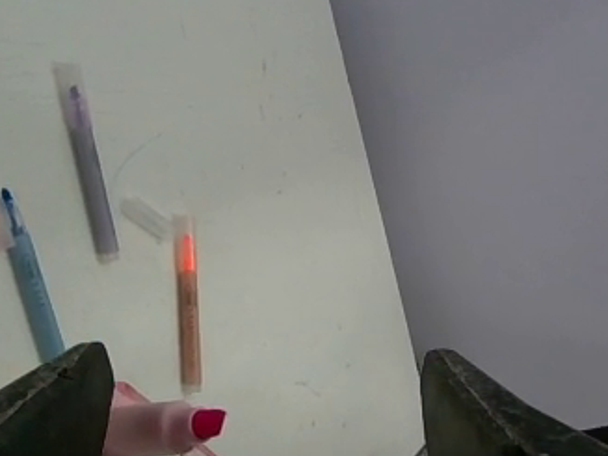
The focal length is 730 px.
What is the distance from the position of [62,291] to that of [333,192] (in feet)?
1.154

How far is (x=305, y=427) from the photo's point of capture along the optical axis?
0.590m

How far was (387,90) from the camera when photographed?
82.8cm

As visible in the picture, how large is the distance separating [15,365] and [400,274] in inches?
21.74

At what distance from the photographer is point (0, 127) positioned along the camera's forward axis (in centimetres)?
39.2

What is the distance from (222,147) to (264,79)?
0.334ft

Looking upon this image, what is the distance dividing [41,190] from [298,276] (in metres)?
0.267

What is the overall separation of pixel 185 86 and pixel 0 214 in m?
0.199

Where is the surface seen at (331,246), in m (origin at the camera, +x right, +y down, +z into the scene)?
(0.026, 0.018, 0.685)

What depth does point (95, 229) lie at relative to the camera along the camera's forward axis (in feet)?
1.416

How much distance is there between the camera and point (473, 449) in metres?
0.105

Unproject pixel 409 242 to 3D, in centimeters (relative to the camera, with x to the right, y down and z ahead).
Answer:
(12.2, 1.8, 84.4)

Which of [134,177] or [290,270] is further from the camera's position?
[290,270]

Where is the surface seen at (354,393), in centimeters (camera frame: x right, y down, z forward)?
(4.6, 15.4, 66.9)

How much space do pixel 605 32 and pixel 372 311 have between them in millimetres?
350

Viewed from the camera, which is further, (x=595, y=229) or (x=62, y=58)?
(x=595, y=229)

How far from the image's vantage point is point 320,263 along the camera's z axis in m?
0.661

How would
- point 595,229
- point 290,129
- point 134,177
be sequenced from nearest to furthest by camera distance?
1. point 134,177
2. point 290,129
3. point 595,229

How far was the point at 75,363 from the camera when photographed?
0.129 metres

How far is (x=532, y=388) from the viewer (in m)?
0.806

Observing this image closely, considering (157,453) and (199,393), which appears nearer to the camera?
(157,453)

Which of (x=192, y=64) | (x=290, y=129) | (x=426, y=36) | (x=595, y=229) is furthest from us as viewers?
(x=426, y=36)

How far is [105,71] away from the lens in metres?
0.469
